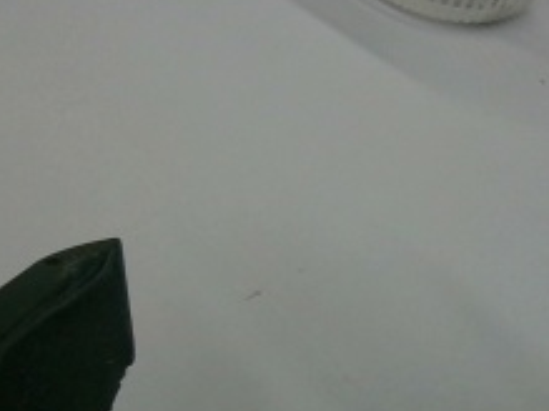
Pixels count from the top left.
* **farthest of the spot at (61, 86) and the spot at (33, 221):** The spot at (61, 86)
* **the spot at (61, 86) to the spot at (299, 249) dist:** 0.140m
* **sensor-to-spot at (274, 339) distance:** 0.175m
